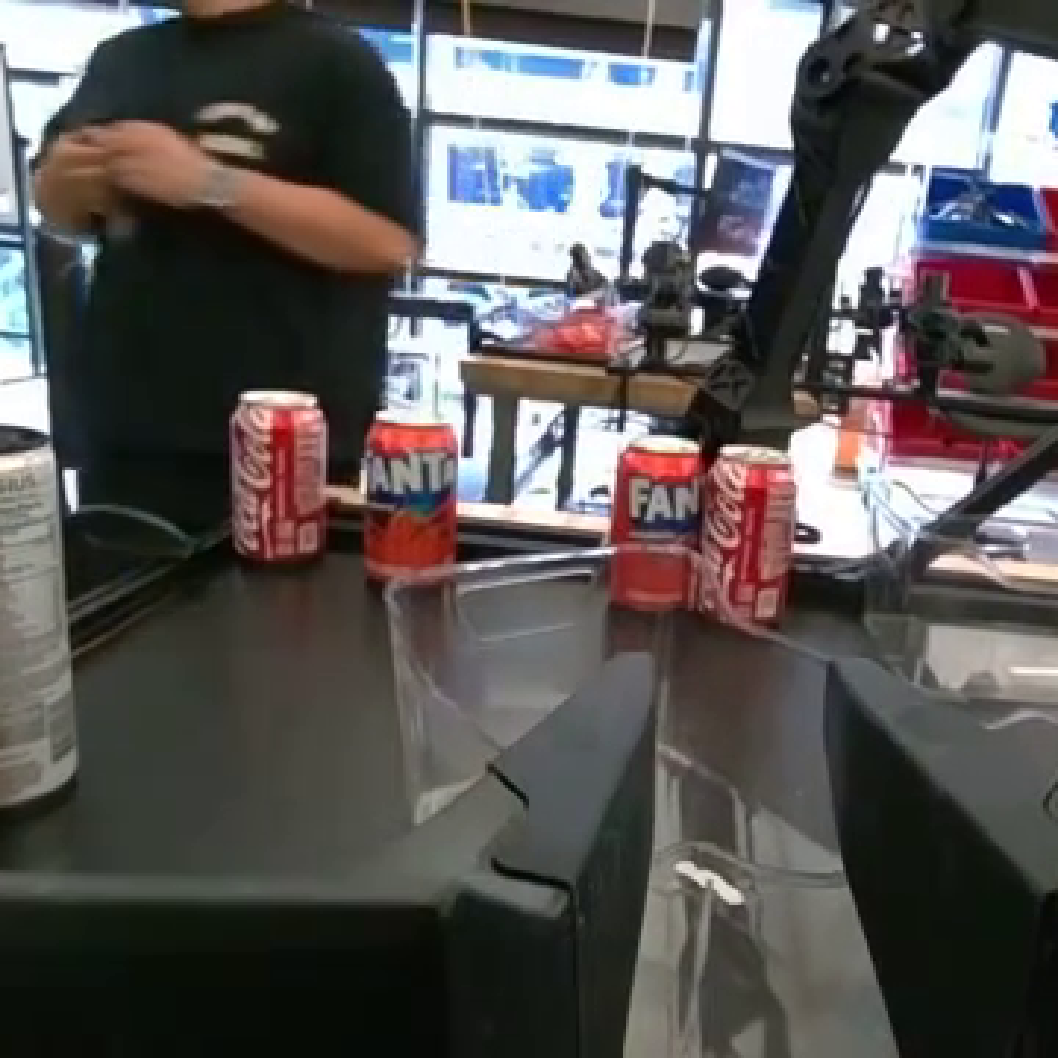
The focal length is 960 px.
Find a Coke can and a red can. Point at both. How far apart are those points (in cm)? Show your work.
Coke can: at (747, 533), depth ~ 67.4 cm
Red can: at (277, 427), depth ~ 69.4 cm
Gap across the image ~ 35.0 cm
Depth gap = 69.4 - 67.4 = 2.0 cm
Total distance = sqrt(gap across the image**2 + depth gap**2) = sqrt(35.0**2 + 2.0**2) = 35.1 cm
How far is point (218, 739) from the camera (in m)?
0.48
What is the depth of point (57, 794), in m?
0.42
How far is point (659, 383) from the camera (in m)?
2.07
